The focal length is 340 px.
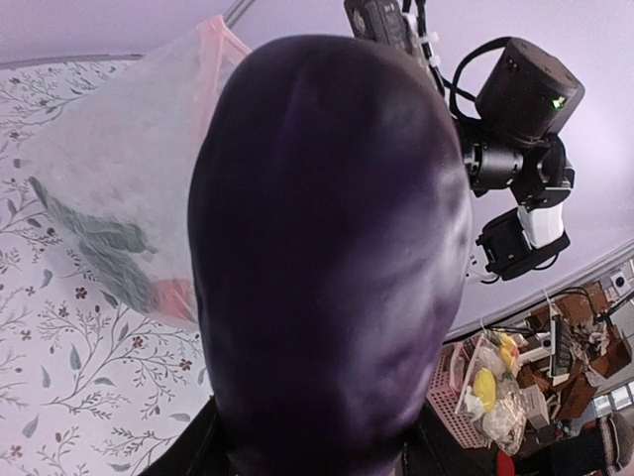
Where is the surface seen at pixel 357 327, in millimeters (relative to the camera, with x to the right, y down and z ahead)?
(8, 17, 59)

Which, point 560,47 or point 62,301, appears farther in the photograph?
point 560,47

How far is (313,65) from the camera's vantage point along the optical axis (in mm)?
61

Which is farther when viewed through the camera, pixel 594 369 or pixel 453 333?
pixel 594 369

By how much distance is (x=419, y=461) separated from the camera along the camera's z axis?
67mm

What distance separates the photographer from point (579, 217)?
583 mm

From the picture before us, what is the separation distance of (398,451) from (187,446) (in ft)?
0.166

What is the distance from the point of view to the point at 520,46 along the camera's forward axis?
0.566ft

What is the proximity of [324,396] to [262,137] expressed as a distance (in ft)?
0.166

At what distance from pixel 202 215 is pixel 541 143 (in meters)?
0.261

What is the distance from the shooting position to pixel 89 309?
0.350m

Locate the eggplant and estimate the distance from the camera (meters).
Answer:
(327,269), 0.059 meters

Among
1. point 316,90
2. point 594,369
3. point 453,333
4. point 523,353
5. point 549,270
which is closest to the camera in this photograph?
point 316,90

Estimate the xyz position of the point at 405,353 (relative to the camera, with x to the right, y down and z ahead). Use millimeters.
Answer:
(18, 24, 63)

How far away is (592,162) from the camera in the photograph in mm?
532

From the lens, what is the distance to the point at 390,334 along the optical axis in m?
0.061

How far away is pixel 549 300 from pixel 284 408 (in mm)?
835

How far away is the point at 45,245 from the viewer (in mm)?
337
